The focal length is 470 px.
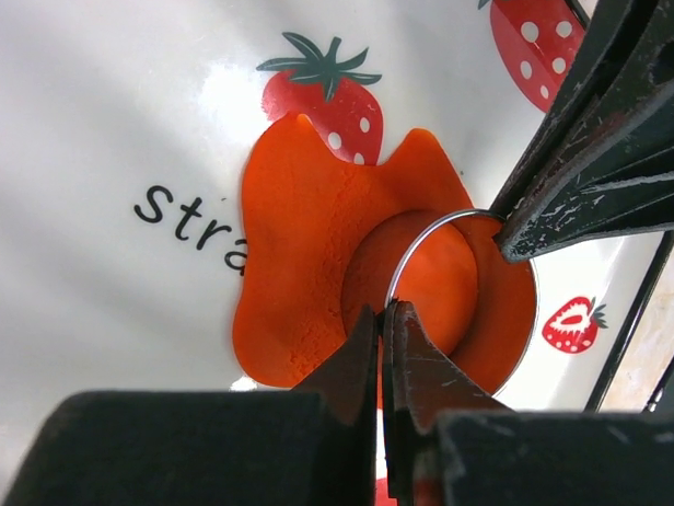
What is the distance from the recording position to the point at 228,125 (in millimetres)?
149

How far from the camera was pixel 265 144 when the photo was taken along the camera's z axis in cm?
15.5

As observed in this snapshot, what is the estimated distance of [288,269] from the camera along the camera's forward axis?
0.163 metres

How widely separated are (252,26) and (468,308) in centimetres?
12.7

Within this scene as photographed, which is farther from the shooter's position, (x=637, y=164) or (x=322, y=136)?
(x=322, y=136)

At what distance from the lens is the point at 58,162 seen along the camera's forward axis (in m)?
0.132

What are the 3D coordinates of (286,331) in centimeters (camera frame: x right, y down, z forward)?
(-1.7, 2.7, 16.5)

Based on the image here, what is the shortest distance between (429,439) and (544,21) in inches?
8.28

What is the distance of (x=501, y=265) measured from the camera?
17.8cm

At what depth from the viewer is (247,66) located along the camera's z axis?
0.150 meters

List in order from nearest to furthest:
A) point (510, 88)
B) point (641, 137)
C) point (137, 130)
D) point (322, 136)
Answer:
point (641, 137) < point (137, 130) < point (322, 136) < point (510, 88)

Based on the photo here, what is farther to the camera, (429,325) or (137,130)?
(429,325)

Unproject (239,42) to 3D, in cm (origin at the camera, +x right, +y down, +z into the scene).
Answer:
(-2.9, -6.4, 14.8)

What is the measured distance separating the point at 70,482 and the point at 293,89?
14.2 cm

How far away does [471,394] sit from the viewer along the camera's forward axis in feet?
0.263

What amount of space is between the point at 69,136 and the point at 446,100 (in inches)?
5.03

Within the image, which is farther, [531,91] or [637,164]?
[531,91]

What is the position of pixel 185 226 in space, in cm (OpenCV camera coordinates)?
(-4.5, -0.8, 14.8)

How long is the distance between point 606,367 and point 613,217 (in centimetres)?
14.6

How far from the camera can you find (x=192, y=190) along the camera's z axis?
0.147 m

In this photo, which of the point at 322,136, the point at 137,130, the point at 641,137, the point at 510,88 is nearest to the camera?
the point at 641,137

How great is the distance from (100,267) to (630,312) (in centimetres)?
26.3

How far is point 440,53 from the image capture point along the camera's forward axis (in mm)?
179
